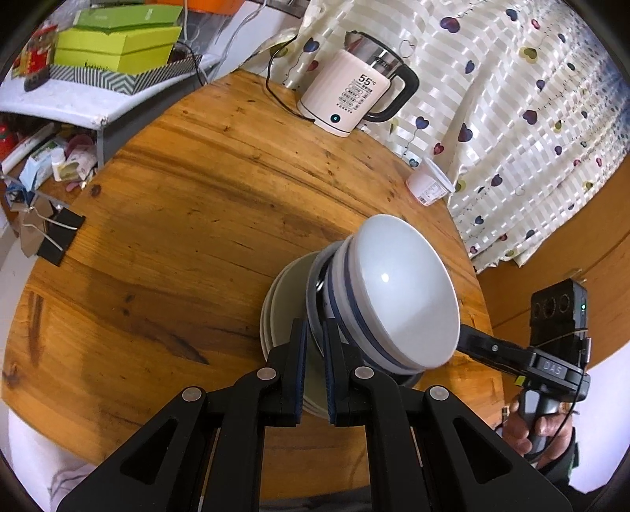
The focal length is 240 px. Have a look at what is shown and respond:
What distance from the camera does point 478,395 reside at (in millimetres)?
307

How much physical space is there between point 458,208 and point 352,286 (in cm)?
91.8

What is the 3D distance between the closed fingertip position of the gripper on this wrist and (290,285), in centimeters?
5.3

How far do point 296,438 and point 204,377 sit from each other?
3.28 inches

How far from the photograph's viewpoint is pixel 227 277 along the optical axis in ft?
0.624

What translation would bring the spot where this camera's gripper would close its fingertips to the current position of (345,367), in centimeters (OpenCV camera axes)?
(1.2, 0.4, -4.6)

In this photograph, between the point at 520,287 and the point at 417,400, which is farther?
the point at 520,287

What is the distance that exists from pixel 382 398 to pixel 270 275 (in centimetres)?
16.4

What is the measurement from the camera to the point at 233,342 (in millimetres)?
167

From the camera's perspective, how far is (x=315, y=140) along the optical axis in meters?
0.409

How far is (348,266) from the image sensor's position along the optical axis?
0.418ft

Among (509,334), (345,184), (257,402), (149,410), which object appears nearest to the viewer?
(257,402)

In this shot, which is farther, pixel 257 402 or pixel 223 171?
pixel 223 171

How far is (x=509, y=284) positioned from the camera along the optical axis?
0.901 metres

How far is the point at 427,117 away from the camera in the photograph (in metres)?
0.592

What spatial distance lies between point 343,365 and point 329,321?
1.26 inches

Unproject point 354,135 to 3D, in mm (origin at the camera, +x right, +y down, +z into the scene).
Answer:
(108, -332, 554)

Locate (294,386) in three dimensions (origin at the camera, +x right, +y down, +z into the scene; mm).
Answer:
(-6, 40, 73)

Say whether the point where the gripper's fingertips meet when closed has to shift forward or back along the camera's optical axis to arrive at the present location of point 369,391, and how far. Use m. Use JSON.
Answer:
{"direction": "back", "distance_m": 0.061}

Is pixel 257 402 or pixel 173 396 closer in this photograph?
pixel 257 402

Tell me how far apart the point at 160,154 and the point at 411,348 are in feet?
0.954

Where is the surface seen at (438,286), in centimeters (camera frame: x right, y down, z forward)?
(10.3, 1.8, 17.9)

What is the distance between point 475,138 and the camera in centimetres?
54.5

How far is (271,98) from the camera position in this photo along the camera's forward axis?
0.426 m

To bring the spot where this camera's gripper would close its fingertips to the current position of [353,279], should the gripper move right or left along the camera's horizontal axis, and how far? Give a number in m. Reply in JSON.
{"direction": "right", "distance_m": 0.021}

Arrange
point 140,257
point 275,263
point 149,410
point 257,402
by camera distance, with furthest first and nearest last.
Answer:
point 275,263 > point 140,257 > point 149,410 > point 257,402

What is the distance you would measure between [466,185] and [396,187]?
0.465 meters
